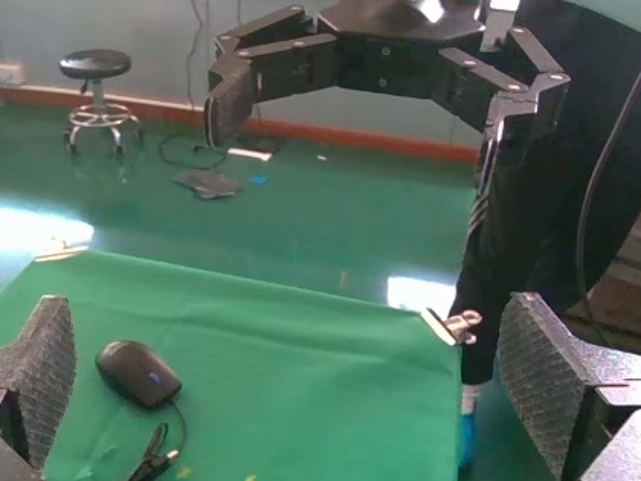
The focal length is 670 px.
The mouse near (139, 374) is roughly 6.0 cm across.
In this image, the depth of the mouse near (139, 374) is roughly 72.3 cm.
